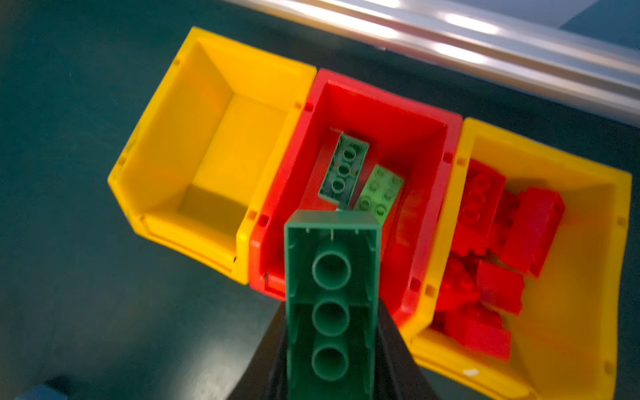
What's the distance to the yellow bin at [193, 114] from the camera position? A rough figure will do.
21 centimeters
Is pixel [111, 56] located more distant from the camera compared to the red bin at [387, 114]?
yes
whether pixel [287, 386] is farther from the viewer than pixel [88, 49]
no
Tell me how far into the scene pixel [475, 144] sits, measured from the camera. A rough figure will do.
18 centimeters
